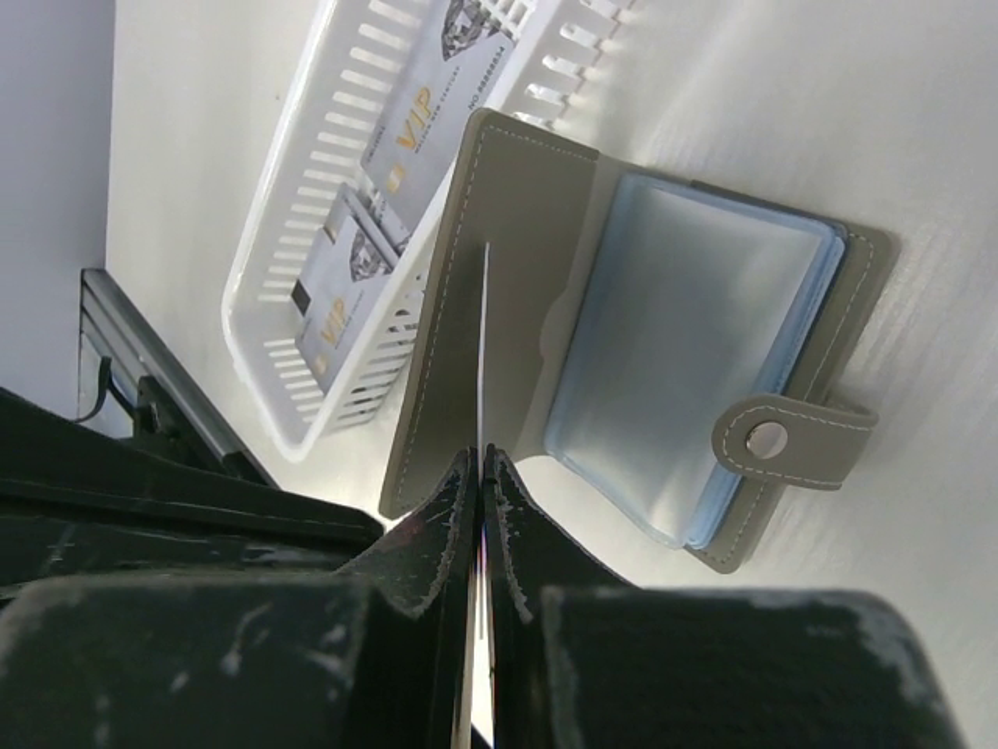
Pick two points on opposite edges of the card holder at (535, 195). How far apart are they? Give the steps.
True span ≈ 10.9 cm
Opposite edges: (423, 310), (828, 397)
Span in the image = √((828 - 423)² + (397 - 310)²) = 414 px
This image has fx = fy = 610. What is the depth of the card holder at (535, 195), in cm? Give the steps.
Distance from the camera = focal length · true span / span in the image = 610 · 10.9 / 414 = 16.1 cm
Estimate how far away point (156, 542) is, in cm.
10.4
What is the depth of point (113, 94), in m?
0.53
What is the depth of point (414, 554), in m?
0.08
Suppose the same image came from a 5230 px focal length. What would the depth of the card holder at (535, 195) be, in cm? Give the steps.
Distance from the camera = focal length · true span / span in the image = 5230 · 10.9 / 414 = 137.7 cm
